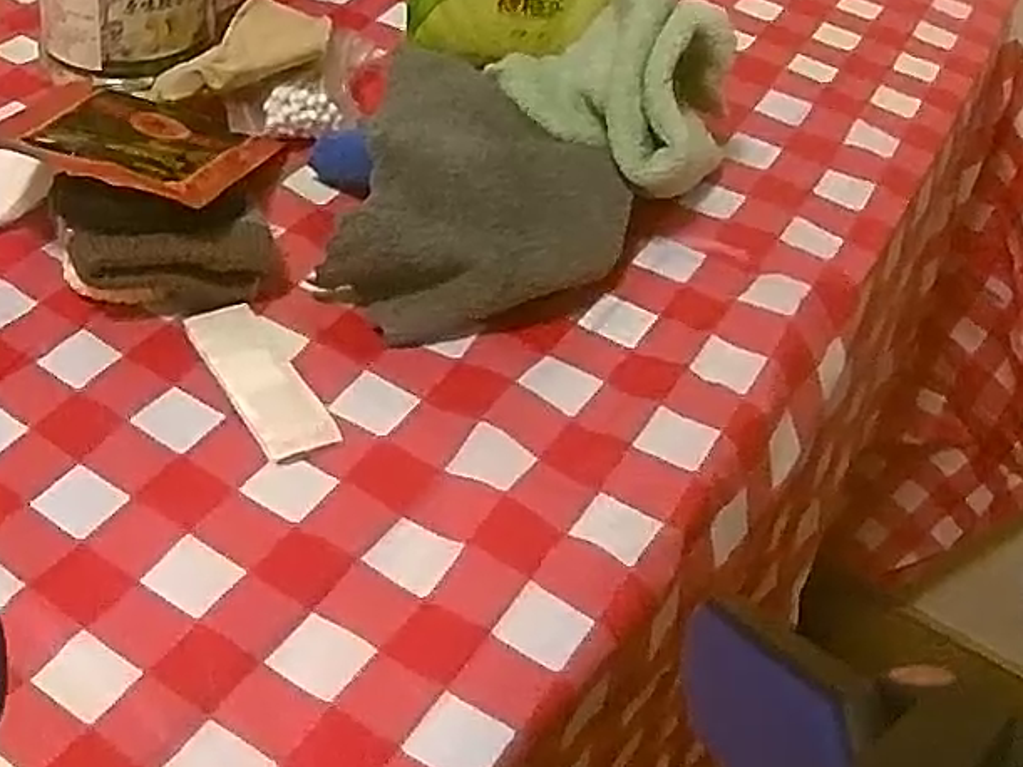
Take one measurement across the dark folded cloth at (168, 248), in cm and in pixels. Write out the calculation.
Real size ≈ 9.4 cm
Opposite edges: (60, 242), (278, 255)
Size in the image = √((278 - 60)² + (255 - 242)²) = 218 px
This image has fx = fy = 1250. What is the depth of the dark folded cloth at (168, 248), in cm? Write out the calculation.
Distance from the camera = focal length · real size / size in the image = 1250 · 9.4 / 218 = 53.9 cm
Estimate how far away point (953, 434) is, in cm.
106.6
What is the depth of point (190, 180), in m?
0.531
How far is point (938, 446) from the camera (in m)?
1.081
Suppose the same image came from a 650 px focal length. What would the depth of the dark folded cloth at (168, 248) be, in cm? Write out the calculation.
Distance from the camera = focal length · real size / size in the image = 650 · 9.4 / 218 = 28.0 cm
